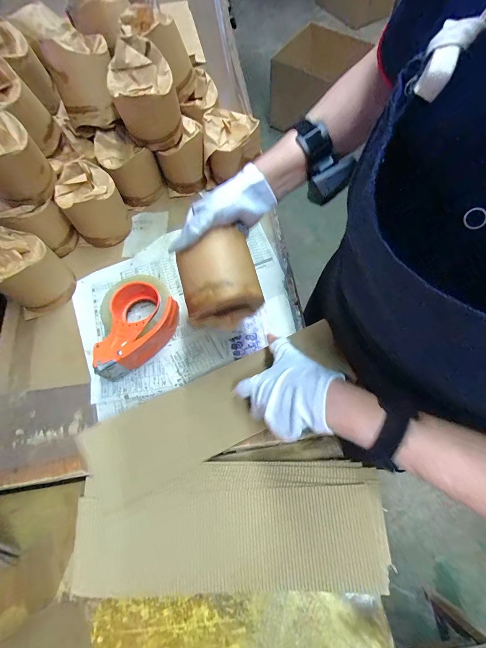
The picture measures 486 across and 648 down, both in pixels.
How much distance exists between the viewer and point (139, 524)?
38.6 centimetres

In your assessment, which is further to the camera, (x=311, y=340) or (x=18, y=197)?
(x=18, y=197)

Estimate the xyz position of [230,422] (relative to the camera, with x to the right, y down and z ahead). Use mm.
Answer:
(-19, 148, 437)

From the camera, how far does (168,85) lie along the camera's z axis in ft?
1.523

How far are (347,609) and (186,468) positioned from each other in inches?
10.49

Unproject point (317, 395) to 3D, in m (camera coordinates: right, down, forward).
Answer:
(0.081, 0.077, 0.314)

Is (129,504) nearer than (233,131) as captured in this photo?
Yes

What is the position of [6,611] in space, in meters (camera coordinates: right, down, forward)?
(-0.305, 0.371, 0.373)

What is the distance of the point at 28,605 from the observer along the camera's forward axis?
1.242 feet

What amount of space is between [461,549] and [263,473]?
120.6 centimetres

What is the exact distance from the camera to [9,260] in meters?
0.464

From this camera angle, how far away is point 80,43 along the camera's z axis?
511 mm

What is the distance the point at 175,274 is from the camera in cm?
55.3

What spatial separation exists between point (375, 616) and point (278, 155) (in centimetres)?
58.9

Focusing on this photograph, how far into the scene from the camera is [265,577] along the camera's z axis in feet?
1.179

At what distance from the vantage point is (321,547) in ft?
1.209

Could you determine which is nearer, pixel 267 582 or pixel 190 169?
pixel 267 582

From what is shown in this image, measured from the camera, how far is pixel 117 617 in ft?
1.207

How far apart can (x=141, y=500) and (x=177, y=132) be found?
615 mm

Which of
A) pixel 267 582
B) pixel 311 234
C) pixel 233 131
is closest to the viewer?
pixel 267 582

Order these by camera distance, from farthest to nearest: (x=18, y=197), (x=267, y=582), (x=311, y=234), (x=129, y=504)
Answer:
(x=311, y=234), (x=18, y=197), (x=129, y=504), (x=267, y=582)

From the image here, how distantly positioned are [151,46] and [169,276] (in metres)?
0.366
